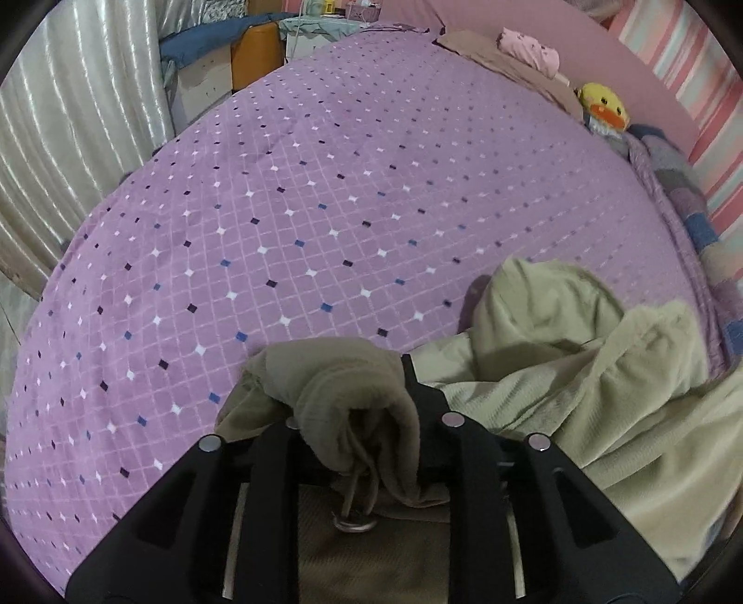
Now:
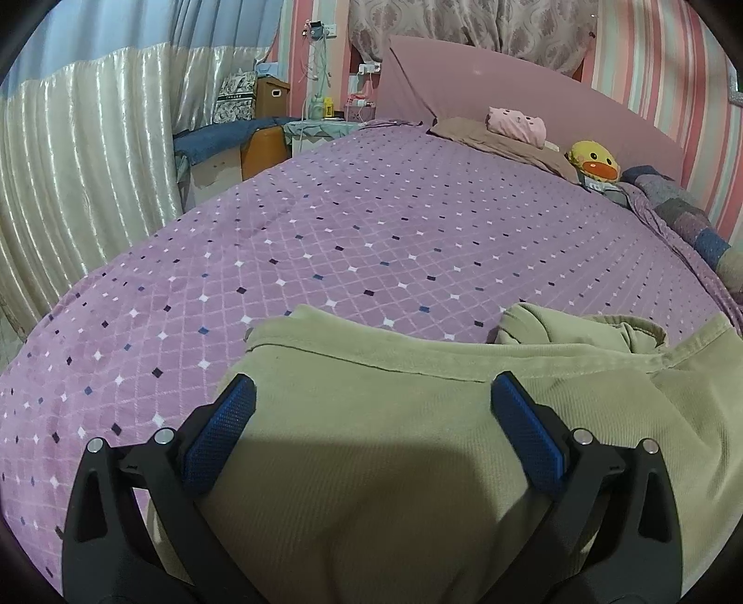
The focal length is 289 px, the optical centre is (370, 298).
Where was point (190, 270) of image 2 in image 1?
[202, 201]
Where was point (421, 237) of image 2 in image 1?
[416, 168]
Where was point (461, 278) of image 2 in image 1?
[448, 214]
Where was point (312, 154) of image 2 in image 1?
[311, 61]
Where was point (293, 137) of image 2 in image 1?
[289, 33]
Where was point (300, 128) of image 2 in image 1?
[296, 25]
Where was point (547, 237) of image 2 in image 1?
[536, 179]
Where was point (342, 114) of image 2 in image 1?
[343, 12]
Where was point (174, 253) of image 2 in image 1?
[181, 182]
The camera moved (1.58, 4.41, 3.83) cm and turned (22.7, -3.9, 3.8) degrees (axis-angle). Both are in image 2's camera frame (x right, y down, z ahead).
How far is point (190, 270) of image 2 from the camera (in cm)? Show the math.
Same point in image 1: (202, 201)
Lens distortion: too large to triangulate
Depth by eye: about 24.2 cm
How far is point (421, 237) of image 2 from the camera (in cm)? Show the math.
Same point in image 1: (416, 168)
Lens distortion: too large to triangulate
Depth by eye: about 33.0 cm
